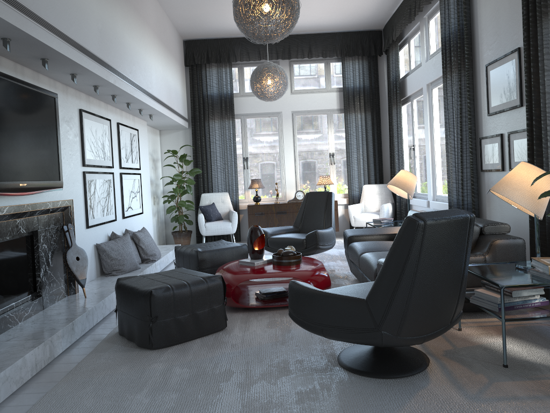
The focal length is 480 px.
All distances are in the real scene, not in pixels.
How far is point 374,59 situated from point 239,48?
2.18m

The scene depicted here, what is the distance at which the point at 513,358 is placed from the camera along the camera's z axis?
2.47 metres

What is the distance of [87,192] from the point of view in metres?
4.36

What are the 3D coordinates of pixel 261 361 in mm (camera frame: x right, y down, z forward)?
(-72, 949, 2604)

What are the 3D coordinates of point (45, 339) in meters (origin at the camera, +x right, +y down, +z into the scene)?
(-1.32, 0.87, 2.73)

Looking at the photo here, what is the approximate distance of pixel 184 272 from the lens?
3.34 meters

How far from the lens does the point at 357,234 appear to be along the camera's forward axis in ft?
15.4

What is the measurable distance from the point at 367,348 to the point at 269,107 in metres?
5.73

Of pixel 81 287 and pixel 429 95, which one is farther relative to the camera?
pixel 429 95

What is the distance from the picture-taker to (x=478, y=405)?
199 cm

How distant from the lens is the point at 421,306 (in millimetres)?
2135

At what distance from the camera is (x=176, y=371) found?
254 cm

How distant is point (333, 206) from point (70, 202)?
2.87m

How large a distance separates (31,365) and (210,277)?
112 cm

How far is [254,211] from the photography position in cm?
735

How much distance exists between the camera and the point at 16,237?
10.4 ft

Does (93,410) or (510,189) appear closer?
(93,410)

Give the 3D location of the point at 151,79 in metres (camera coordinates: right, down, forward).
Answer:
(-1.42, -1.24, 5.45)

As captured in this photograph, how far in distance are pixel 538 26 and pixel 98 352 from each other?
11.9ft

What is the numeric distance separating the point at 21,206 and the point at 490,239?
308 centimetres

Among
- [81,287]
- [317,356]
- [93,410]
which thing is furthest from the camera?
[81,287]

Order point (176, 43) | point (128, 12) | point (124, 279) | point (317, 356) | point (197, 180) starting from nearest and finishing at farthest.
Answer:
point (317, 356)
point (124, 279)
point (128, 12)
point (176, 43)
point (197, 180)

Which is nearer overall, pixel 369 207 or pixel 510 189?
pixel 510 189
